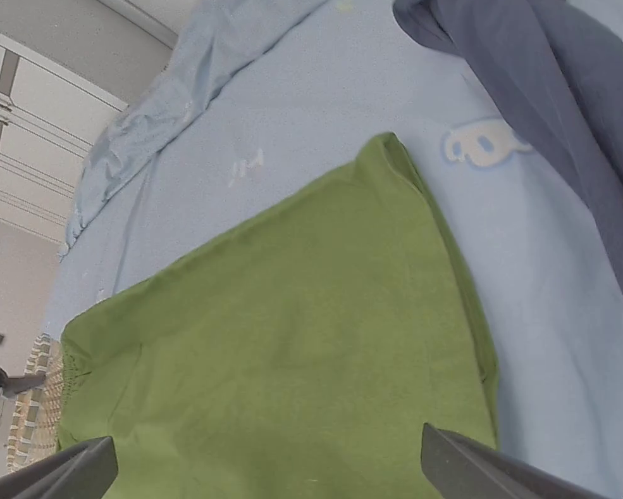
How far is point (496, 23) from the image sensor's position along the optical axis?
0.433 feet

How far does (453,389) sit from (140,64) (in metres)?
1.57

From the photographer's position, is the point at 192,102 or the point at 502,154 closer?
the point at 502,154

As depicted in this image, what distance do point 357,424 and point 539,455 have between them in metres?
0.08

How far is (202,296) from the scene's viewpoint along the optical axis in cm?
26.2

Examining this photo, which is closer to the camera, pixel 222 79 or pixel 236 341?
pixel 236 341

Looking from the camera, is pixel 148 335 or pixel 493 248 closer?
pixel 493 248

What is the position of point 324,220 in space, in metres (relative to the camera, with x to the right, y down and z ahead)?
(0.008, -0.018, 0.211)

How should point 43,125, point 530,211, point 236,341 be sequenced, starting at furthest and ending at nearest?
point 43,125 → point 236,341 → point 530,211

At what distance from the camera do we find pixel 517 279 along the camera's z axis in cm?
13.4

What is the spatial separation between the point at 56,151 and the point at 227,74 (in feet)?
4.41

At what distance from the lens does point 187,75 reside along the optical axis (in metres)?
0.50

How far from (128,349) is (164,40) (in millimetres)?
1589

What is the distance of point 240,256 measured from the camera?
9.84 inches

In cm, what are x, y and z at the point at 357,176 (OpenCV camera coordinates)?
(2.8, -4.4, 20.0)

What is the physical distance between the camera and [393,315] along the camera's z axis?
0.16 m

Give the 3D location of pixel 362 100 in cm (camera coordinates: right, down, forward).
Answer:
(4.2, -11.7, 25.1)

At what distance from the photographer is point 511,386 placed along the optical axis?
0.12 meters

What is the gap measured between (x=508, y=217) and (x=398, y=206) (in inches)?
2.27

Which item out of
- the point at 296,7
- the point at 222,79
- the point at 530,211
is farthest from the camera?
the point at 222,79

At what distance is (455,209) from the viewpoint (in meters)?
0.17

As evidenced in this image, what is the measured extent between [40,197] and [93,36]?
1039 mm

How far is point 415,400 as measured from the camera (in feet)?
0.42
